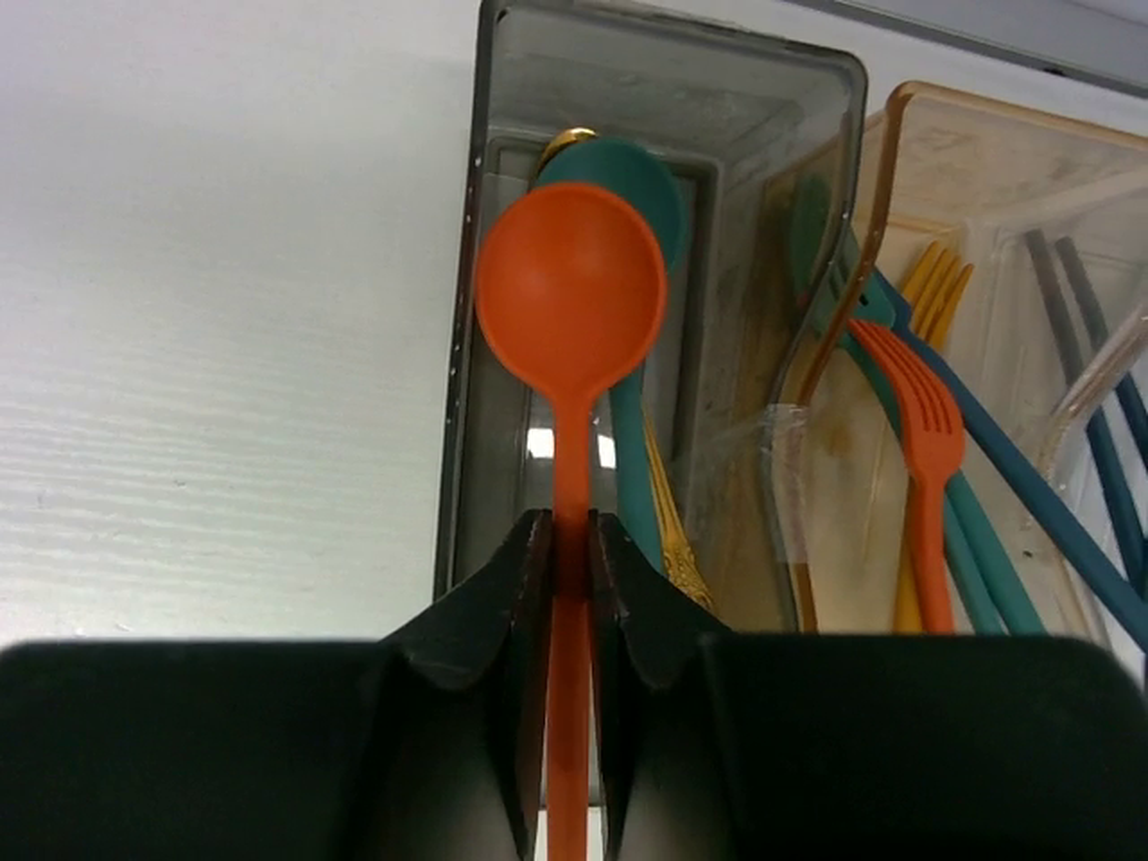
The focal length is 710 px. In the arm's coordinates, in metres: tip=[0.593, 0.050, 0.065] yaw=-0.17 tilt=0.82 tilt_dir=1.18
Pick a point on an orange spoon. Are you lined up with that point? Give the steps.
Orange spoon: at (571, 269)
Going straight down, the gripper lands at: (567, 526)
Error right in the picture: about -0.001 m
Error up in the picture: about 0.052 m
Picture right, in the arm's axes = (cos(yaw), sin(yaw)) = (cos(-0.17), sin(-0.17)) = (0.986, -0.169)
Picture up, in the arm's axes = (-sin(yaw), cos(yaw)) = (0.169, 0.986)
Move = error right * picture right + error up * picture up = -0.001 * (0.986, -0.169) + 0.052 * (0.169, 0.986) = (0.008, 0.051) m
Target = tip + move = (0.593, 0.050) + (0.008, 0.051) = (0.601, 0.101) m
Distance to move = sqrt(0.008^2 + 0.051^2) = 0.052 m
Lined up (within 0.02 m)? 0.052 >= 0.02, so no
